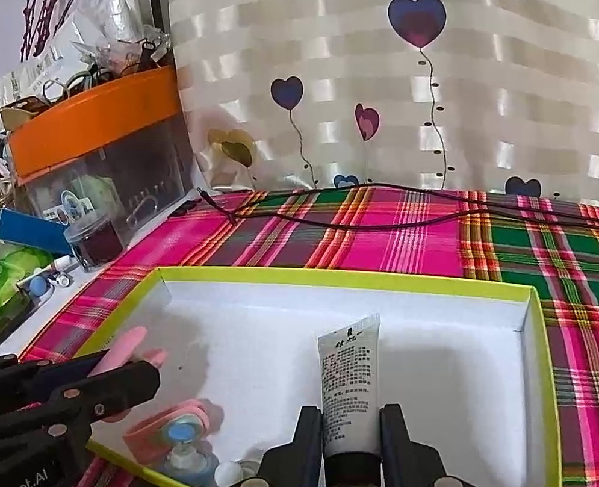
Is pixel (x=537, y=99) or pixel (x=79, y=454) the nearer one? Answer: Pixel (x=79, y=454).
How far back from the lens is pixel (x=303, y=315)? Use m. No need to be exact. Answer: 0.25 meters.
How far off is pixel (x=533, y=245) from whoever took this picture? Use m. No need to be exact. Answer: 0.28 meters.
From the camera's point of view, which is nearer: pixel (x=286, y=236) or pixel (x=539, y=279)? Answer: Pixel (x=539, y=279).
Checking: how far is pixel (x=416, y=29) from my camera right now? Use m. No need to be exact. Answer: 0.35 meters.
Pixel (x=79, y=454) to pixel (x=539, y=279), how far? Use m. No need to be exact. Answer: 0.30 meters.
